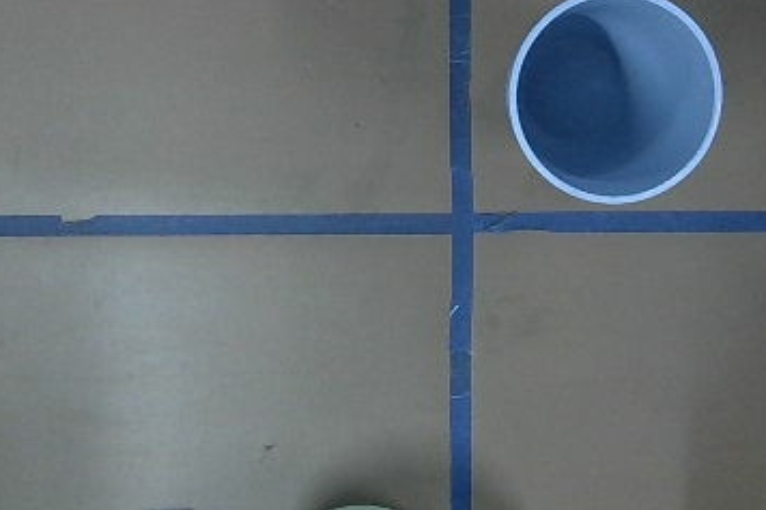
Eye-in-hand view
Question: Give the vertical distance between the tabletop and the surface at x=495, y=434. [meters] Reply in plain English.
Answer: Relative to the tabletop, the height of the surface at x=495, y=434 is 0.00 m.

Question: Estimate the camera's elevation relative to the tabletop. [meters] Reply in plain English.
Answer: The camera is 0.47 m above the tabletop.

